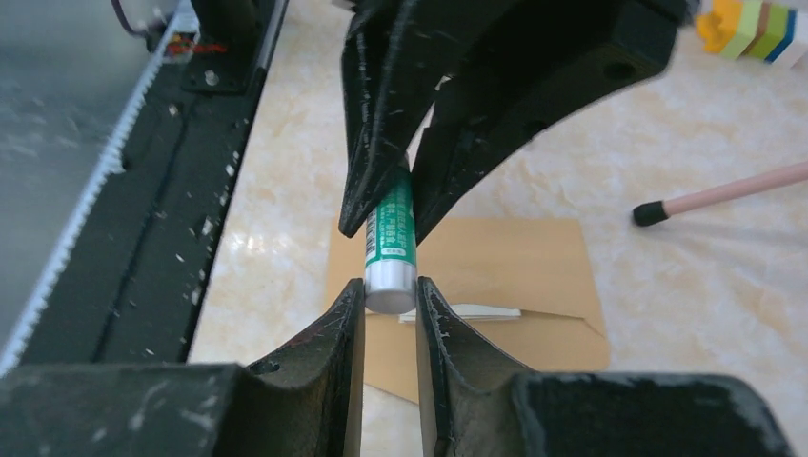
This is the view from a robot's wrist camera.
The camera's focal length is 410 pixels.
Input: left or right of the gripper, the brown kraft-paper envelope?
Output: right
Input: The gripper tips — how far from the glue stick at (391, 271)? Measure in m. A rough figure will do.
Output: 0.01 m
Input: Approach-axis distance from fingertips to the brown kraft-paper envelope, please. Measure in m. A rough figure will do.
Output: 0.12 m
